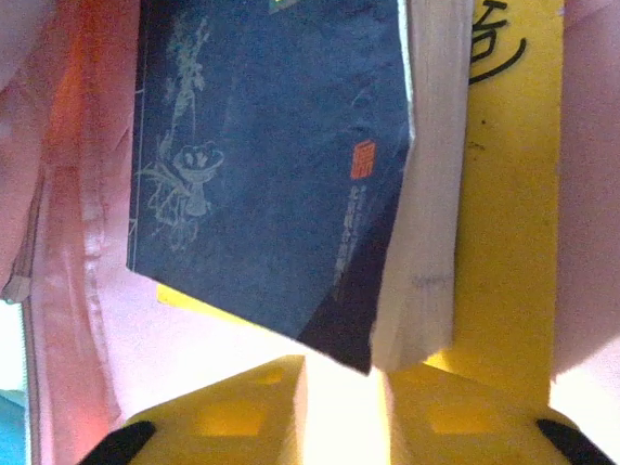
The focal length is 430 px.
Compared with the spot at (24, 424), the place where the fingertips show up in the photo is higher.
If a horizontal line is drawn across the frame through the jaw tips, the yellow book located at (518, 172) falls above it.
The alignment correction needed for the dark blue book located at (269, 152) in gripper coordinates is 1.7 centimeters to the left and 4.2 centimeters up.
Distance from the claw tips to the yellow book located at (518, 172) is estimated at 6.0 centimeters.
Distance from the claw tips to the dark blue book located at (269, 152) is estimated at 5.4 centimeters.
